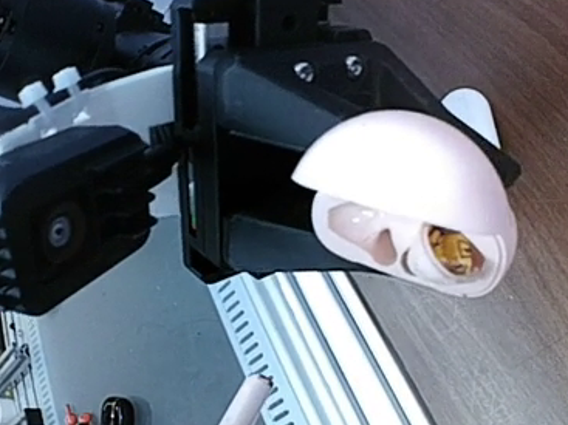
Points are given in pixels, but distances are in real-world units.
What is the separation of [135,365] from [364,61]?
1.548ft

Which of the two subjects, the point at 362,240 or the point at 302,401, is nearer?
the point at 362,240

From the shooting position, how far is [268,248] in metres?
0.15

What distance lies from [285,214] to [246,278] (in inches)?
12.59

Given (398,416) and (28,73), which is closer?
(28,73)

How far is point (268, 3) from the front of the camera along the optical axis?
0.498 feet

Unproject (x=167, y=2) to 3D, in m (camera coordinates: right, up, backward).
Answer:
(-0.145, 0.268, -0.621)

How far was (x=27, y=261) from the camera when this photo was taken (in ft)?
0.34

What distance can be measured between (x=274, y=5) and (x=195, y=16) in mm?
25

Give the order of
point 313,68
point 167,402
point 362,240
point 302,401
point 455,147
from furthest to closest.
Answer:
1. point 167,402
2. point 302,401
3. point 313,68
4. point 362,240
5. point 455,147

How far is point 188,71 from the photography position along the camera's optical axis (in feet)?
0.51

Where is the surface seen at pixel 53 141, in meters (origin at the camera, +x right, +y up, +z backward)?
(-0.057, 0.017, -0.122)

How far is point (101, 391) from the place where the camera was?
56.5cm

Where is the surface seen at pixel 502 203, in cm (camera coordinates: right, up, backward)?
(4.2, 0.1, -9.6)

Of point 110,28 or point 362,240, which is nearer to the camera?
point 362,240

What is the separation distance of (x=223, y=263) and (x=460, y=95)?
0.820 ft

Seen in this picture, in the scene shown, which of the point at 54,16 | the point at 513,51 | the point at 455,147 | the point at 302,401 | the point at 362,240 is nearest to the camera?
the point at 455,147

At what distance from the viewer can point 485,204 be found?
93 millimetres

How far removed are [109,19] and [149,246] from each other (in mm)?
393

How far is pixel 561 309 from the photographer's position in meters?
0.30

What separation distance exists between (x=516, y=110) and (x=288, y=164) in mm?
245

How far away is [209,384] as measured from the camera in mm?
465

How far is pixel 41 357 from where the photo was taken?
0.67 metres
